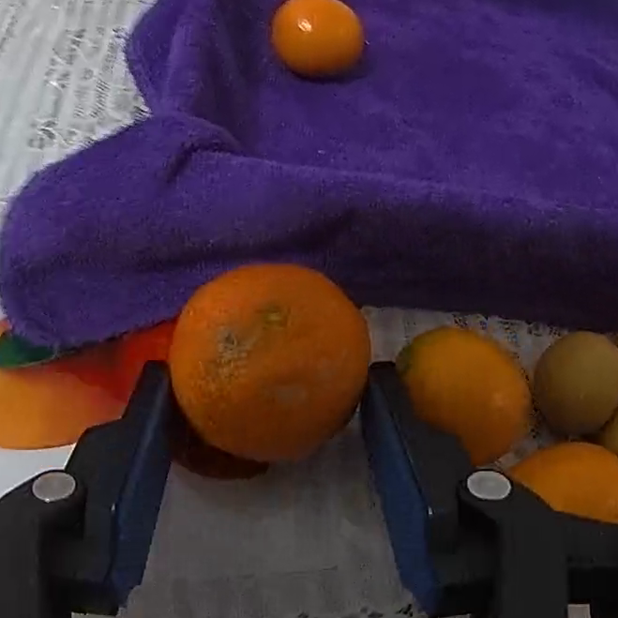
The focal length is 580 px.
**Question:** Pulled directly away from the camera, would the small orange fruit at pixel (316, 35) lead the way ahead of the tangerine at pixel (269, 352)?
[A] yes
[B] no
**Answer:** A

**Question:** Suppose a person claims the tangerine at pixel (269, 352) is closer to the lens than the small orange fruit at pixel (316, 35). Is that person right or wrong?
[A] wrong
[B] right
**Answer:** B

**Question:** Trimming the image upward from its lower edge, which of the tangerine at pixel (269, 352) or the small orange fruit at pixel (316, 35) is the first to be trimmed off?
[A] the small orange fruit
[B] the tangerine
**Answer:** B

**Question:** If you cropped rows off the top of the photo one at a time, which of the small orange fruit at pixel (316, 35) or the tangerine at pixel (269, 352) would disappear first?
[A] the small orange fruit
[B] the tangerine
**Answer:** A

